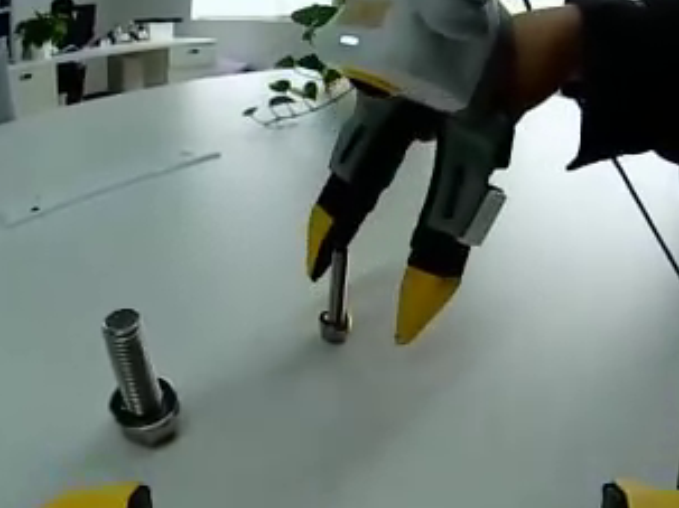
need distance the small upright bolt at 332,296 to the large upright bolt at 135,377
0.127 m
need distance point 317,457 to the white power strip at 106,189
0.412 m
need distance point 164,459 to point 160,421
0.019 m
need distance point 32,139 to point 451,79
0.783 m
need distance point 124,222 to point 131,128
0.399 m
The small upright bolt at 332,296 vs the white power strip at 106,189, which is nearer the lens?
the small upright bolt
